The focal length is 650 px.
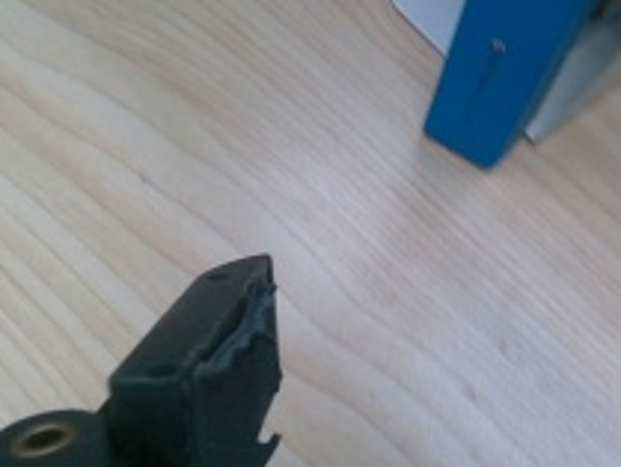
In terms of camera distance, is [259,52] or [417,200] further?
[259,52]

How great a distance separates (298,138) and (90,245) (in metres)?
0.070

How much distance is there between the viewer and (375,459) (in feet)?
0.548

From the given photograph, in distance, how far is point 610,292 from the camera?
197 mm

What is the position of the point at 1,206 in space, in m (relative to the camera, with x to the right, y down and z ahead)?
(-0.083, -0.007, 0.192)

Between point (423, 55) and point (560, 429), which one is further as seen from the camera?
point (423, 55)

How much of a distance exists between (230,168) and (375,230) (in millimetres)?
49

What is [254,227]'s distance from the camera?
0.196 metres

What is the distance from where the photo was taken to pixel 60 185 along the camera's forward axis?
0.197m

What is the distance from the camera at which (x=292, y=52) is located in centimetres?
23.0

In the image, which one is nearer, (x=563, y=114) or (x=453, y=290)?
(x=453, y=290)

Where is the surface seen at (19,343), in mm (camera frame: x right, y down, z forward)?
(-72, 28, 175)

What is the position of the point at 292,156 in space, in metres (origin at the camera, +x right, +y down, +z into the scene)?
(-0.005, -0.024, 0.210)

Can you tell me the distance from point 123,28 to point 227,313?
171mm

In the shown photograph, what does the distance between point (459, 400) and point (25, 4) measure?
186 millimetres

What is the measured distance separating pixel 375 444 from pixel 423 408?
1.7 centimetres

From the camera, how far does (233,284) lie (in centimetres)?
9.2

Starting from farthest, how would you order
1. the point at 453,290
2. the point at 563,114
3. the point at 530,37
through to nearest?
1. the point at 563,114
2. the point at 453,290
3. the point at 530,37

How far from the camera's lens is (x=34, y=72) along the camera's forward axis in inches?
8.46

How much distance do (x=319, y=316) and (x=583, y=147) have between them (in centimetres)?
11.8

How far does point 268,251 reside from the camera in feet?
0.634

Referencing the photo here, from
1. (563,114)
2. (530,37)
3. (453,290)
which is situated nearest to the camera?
(530,37)

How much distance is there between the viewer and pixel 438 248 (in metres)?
0.199
